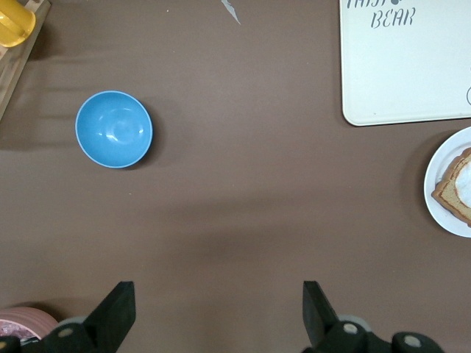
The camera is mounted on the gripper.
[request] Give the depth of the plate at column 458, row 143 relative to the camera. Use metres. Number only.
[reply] 0.535
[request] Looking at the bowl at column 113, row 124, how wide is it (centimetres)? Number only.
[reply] 12.9
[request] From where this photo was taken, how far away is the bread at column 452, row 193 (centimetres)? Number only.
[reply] 52.1
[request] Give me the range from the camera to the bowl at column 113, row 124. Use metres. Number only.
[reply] 0.533
